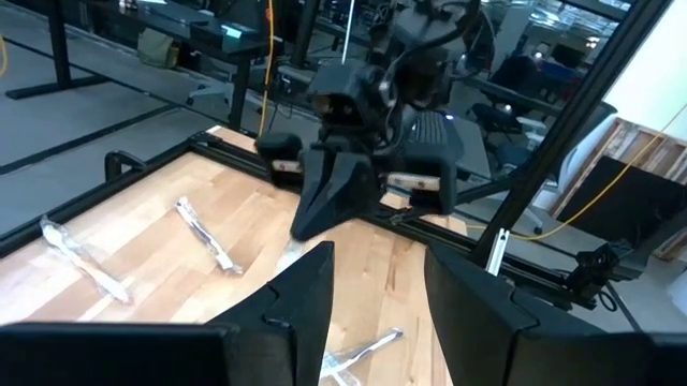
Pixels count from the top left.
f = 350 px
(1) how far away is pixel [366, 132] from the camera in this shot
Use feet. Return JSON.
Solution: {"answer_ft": 1.0}
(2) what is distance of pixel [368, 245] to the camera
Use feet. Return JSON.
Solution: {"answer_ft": 2.5}
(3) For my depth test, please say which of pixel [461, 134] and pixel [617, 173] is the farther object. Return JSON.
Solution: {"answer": "pixel [617, 173]"}
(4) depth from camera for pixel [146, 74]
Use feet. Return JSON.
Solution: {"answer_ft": 10.8}
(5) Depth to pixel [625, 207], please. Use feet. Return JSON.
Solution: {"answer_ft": 10.3}
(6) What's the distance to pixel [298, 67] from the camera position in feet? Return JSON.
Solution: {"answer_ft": 3.9}
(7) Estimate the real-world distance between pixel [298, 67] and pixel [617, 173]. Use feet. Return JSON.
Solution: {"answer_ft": 10.4}
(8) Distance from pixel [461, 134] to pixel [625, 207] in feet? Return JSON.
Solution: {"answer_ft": 8.9}
